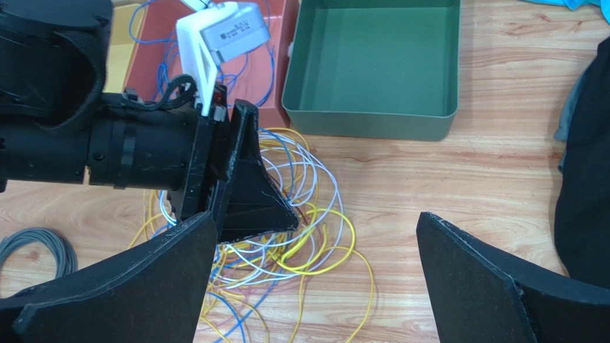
Camera-wise, pixel (179,325) or pixel (97,82), which is closer?
pixel (179,325)

How far does the camera sit from pixel (13,246)? Report lengths in meters.
about 0.475 m

Estimate the camera's range to pixel (424,130). Report lengths in meters.
about 0.394 m

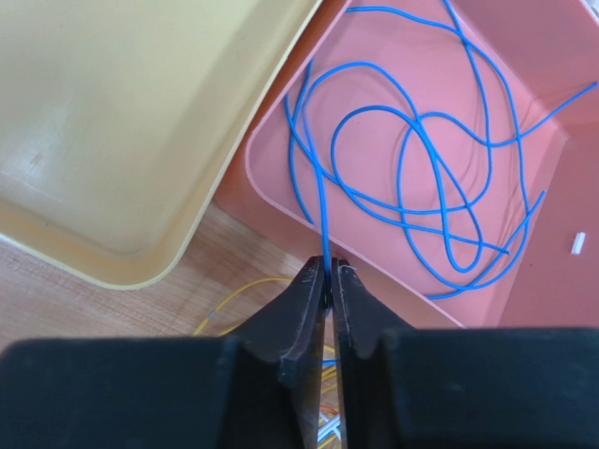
Camera-wise, pixel (528,371) or pixel (194,60), which is closer?
pixel (528,371)

How far does the camera sit from pixel (493,83)? Report lengths in meters.
about 0.245 m

Estimate the camera's range to pixel (488,255). Report lengths in meters.
about 0.237 m

